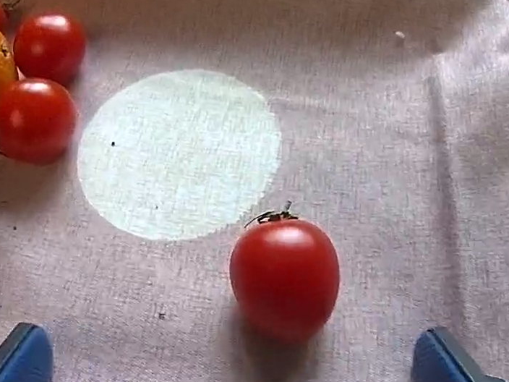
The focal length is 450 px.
For the single tomato, the width is 1.1 in.
Taking depth into account, the single tomato at (284, 280) and the pink dotted cloth at (384, 56) are 4.1 in apart.
The camera is separated from the single tomato by 4.0 in.
